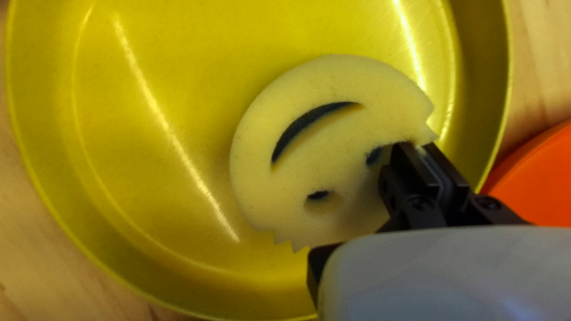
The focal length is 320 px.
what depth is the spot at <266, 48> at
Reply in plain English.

17.2 centimetres, roughly.

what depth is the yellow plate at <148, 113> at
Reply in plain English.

17.5 centimetres, roughly.

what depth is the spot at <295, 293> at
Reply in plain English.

20.4 centimetres, roughly.

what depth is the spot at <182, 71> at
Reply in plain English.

17.1 centimetres, roughly.

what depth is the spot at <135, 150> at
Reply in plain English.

17.9 centimetres, roughly.

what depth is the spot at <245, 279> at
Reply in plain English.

20.4 centimetres, roughly.

